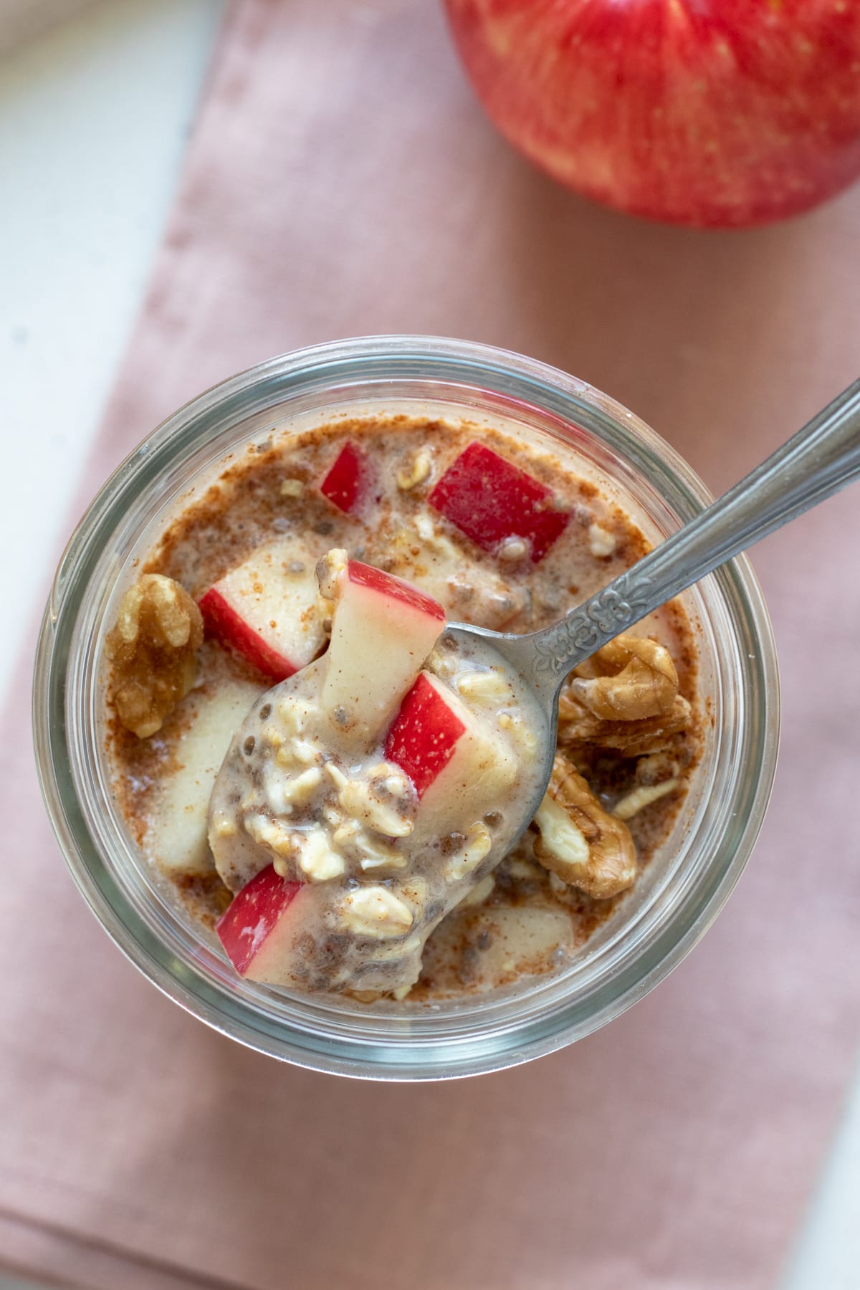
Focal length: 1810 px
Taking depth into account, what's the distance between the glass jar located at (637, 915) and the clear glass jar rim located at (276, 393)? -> 9.6 cm
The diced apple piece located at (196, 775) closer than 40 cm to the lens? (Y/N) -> Y
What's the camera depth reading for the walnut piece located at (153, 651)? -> 26.8 cm
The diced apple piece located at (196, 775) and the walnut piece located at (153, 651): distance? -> 2.0 cm
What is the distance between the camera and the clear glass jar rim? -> 27.2 cm
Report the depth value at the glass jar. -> 27.4 cm
